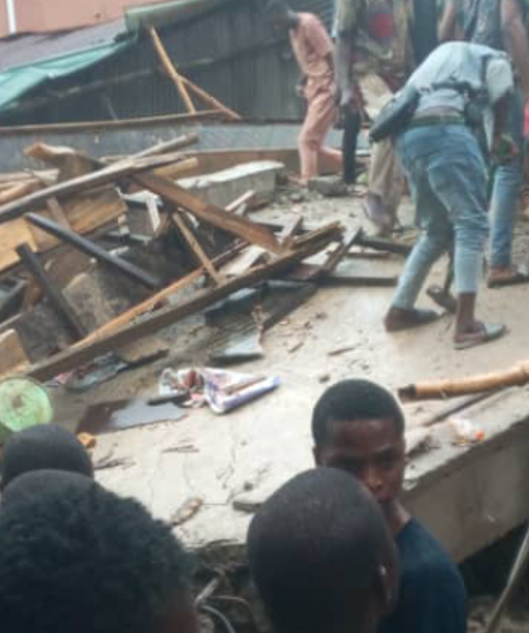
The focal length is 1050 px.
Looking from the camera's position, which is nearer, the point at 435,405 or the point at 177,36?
the point at 435,405

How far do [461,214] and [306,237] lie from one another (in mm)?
2102

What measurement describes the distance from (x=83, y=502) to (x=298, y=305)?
568cm

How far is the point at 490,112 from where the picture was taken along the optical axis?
571 centimetres

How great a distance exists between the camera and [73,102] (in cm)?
1401

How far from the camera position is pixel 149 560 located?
1.17m

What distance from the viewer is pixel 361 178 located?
32.2 ft

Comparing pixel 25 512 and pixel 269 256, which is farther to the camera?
pixel 269 256

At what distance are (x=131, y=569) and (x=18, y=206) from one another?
241 inches

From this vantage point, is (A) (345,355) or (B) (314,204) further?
(B) (314,204)

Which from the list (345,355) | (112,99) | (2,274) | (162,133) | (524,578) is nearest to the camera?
(524,578)

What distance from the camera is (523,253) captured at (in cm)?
669

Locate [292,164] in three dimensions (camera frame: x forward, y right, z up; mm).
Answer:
(10813, 287, 1497)

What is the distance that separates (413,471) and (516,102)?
259cm

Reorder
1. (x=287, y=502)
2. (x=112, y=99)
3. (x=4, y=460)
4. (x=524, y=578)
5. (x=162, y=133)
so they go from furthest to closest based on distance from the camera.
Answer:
(x=112, y=99) > (x=162, y=133) > (x=524, y=578) > (x=4, y=460) > (x=287, y=502)

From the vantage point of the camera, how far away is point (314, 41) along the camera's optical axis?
9593 mm

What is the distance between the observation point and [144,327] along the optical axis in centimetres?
639

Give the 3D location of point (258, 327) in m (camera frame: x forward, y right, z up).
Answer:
(6.69, -0.04, -0.08)

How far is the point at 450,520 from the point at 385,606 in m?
2.42

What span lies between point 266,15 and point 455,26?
7.88m

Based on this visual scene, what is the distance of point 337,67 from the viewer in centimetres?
842

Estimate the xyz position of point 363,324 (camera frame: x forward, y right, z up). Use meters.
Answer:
(6.22, 0.59, -0.05)

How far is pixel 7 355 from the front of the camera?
237 inches
